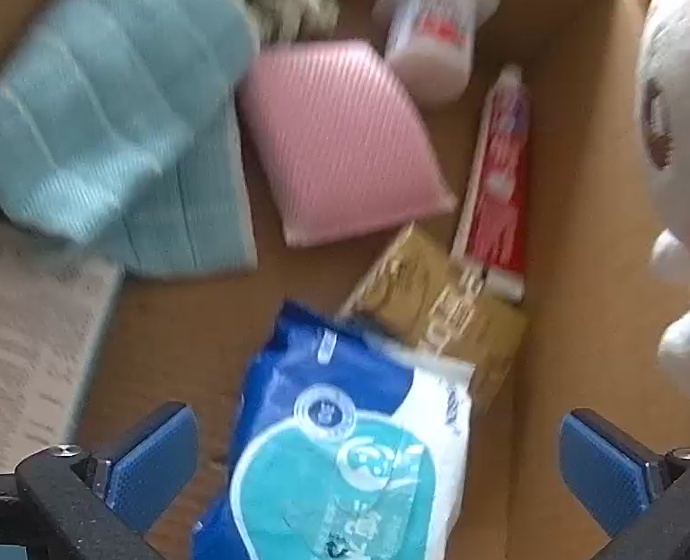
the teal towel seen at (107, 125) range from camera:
9.0 inches
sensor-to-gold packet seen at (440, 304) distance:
11.1 inches
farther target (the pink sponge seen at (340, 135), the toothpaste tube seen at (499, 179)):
The toothpaste tube
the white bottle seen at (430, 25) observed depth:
13.4 inches
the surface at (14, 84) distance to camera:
7.9 inches
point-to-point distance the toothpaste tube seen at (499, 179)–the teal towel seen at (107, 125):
8.0 inches
